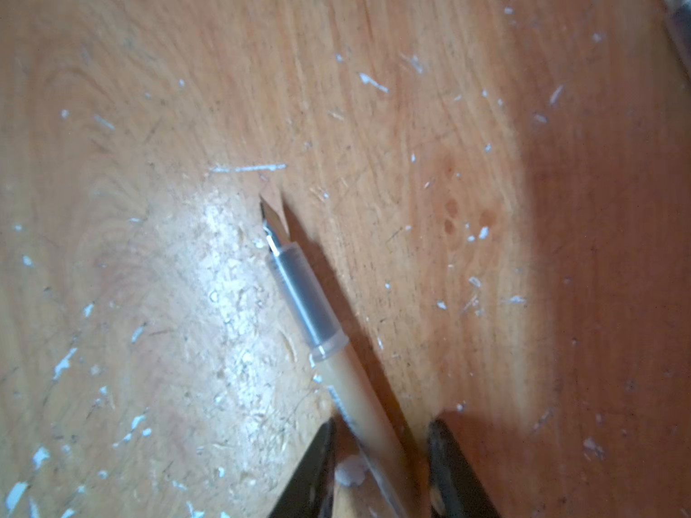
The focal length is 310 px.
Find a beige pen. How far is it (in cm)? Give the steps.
Position in the image: (333, 354)
Endpoints: (322, 380), (359, 362)
Span in the image = √((359 - 322)² + (380 - 362)²) = 41 px
Physical span ≈ 1.2 cm
Distance = focal length × physical span / span in the image = 310 × 1.2 / 41 = 9.1 cm
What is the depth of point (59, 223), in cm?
9.4
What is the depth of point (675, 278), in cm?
9.2
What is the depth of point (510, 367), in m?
0.095
